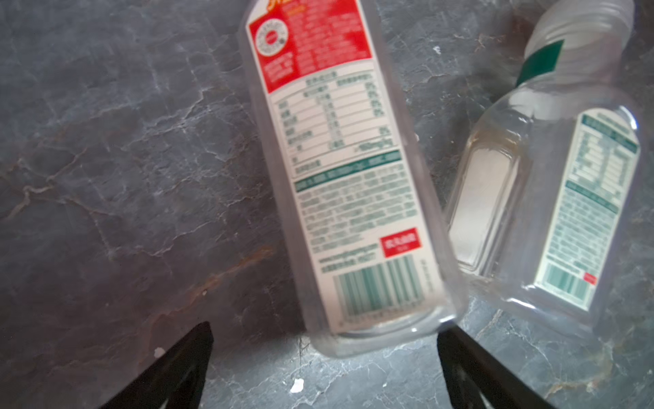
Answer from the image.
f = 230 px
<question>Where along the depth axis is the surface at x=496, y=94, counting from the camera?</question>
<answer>15.7 cm</answer>
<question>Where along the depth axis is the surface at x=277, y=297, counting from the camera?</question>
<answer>13.6 cm</answer>
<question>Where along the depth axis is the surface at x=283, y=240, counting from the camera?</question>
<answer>13.8 cm</answer>
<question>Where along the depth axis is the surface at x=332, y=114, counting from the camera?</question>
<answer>7.7 cm</answer>
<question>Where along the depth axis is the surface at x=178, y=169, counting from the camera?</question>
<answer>13.4 cm</answer>
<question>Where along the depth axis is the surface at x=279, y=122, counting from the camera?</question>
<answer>8.2 cm</answer>
